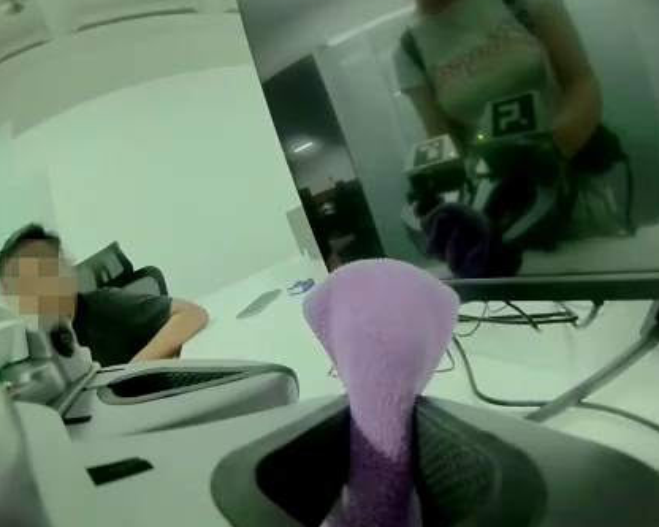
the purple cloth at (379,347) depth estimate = 9.4 centimetres
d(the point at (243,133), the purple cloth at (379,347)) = 226.5 centimetres
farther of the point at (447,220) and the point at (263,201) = The point at (263,201)
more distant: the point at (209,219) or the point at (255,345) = The point at (209,219)
